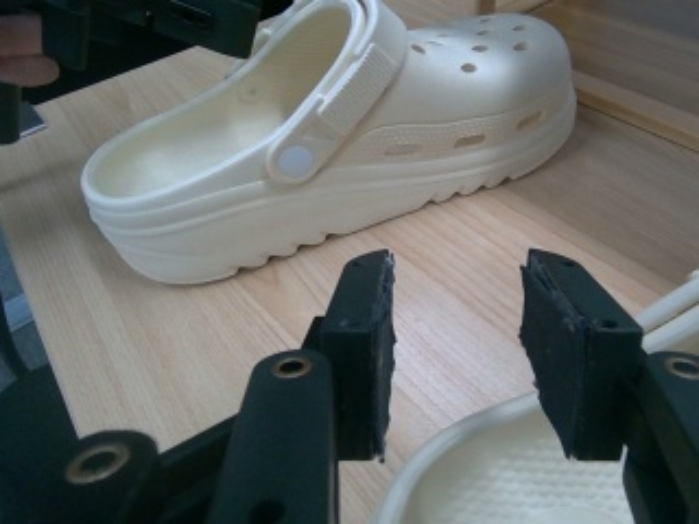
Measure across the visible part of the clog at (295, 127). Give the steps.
True size ≈ 24.5 cm
Edge pixels: (85, 200), (561, 37)
Apparent size = √((561 − 85)² + (200 − 37)²) = 503 px
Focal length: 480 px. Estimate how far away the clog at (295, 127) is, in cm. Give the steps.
Distance = focal length × true size / apparent size = 480 × 24.5 / 503 = 23.4 cm
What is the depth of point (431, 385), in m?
0.193
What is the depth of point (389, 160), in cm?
23.2
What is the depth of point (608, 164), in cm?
27.5
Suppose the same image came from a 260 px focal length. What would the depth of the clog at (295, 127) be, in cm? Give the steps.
Distance = focal length × true size / apparent size = 260 × 24.5 / 503 = 12.7 cm
